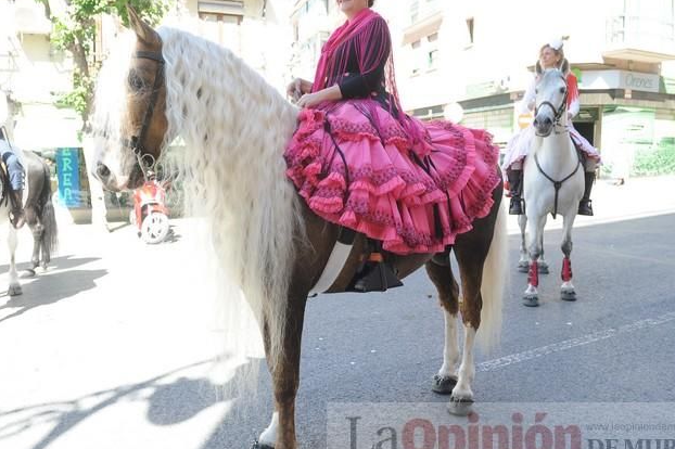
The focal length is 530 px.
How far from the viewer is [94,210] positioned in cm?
1241

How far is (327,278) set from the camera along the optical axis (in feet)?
8.59

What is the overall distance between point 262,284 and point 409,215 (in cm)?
78

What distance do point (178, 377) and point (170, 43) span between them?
2.51m

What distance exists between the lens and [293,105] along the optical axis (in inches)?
101

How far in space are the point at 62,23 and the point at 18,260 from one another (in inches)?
230

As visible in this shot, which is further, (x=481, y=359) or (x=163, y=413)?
(x=481, y=359)

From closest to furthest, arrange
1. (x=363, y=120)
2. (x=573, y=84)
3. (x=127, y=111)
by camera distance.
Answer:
(x=127, y=111) → (x=363, y=120) → (x=573, y=84)

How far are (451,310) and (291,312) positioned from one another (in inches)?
62.8

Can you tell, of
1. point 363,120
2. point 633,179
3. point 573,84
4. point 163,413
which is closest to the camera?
point 363,120

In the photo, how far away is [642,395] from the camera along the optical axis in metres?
3.45

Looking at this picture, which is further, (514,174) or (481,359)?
(514,174)

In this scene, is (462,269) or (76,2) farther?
(76,2)

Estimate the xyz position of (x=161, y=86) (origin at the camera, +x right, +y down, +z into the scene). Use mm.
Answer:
(-702, -551, 2084)

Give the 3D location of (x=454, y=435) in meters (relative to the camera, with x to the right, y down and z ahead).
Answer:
(0.65, 1.18, 3.03)

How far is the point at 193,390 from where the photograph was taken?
3.57 meters

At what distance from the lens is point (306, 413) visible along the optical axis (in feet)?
10.6

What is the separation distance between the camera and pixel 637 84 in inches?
885

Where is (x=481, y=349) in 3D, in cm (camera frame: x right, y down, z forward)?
(109, 95, 409)

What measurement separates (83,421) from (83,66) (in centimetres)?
1109

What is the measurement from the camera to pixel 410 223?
2.53 meters

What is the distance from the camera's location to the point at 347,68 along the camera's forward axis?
262cm

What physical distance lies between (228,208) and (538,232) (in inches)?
172
